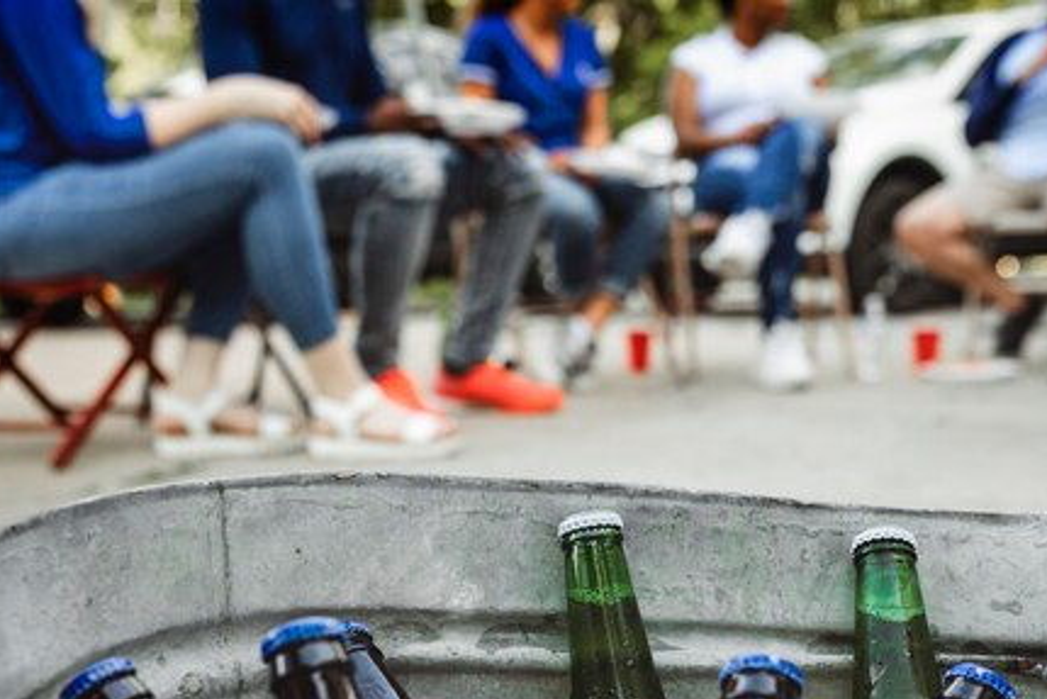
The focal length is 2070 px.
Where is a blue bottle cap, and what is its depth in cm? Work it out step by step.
Location: (763, 666)
Opposite edges: (724, 666), (804, 673)
Size in pixels = √((804 − 724)² + (673 − 666)²) = 80 px
True size ≈ 3.3 cm
Distance = focal length × true size ÷ size in pixels = 2070 × 3.3 ÷ 80 = 85.4 cm
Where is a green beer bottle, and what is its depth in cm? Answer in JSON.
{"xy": [607, 656], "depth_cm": 97.9}
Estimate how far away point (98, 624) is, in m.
0.89
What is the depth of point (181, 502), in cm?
92.0
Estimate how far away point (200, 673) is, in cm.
95.0
